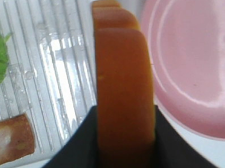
<question>dist the surface at (131, 36) to the crust located at (123, 75)?</question>
<answer>About 1.5 cm, straight-line.</answer>
<question>Find the distance between the crust located at (123, 75) and the camera.</question>
<answer>The crust located at (123, 75) sits about 8.4 cm away.</answer>
<question>Let me check the distance from the surface at (124, 91) to the surface at (204, 28).</question>
<answer>They're about 23.2 cm apart.</answer>
<question>Tell me the distance between the surface at (11, 88) and the surface at (24, 88).</question>
<answer>Approximately 1.3 cm.</answer>
<question>Report the point-to-point distance between the surface at (15, 43) and the surface at (15, 86).</question>
<answer>Roughly 4.4 cm.</answer>
<question>Which object, the surface at (124, 91) or the surface at (15, 86), has more distance to the camera?</question>
<answer>That would be the surface at (15, 86).</answer>
